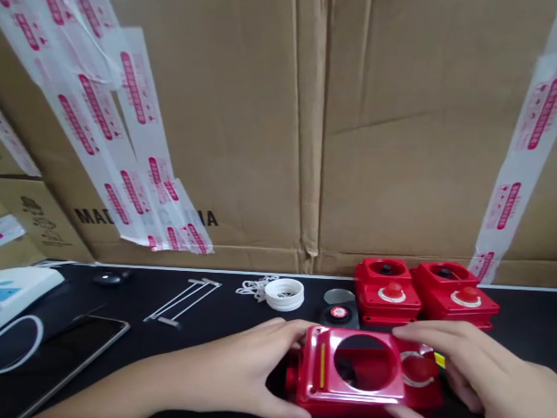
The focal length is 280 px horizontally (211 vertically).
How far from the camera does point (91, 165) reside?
41.7 centimetres

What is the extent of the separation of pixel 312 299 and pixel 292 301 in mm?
41

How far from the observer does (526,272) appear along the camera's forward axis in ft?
1.26

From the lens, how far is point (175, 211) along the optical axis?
1.421 ft

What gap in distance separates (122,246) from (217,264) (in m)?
0.16

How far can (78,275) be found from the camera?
469 millimetres

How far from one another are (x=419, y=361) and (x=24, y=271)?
1.884 feet

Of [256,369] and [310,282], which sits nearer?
[256,369]

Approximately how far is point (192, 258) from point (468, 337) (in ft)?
1.37

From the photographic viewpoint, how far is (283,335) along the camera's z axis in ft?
0.75

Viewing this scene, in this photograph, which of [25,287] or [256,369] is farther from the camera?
[25,287]

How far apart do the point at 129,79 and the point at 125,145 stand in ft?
0.30

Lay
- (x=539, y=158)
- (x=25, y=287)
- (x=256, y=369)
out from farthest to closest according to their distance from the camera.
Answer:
(x=25, y=287), (x=539, y=158), (x=256, y=369)

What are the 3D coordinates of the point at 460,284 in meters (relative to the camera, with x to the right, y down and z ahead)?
(0.235, 0.126, 0.326)

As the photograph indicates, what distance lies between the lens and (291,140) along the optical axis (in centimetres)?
36.0

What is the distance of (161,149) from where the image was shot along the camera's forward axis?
390 millimetres

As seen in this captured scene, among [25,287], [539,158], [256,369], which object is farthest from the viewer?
[25,287]

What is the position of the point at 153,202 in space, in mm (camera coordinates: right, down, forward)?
(-181, -10, 431)

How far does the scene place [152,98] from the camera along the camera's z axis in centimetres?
36.0

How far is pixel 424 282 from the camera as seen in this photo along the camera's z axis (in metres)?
0.34

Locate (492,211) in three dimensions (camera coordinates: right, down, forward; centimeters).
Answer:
(28.3, 0.3, 35.5)

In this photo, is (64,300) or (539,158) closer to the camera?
(539,158)

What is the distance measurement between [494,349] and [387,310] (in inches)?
6.41
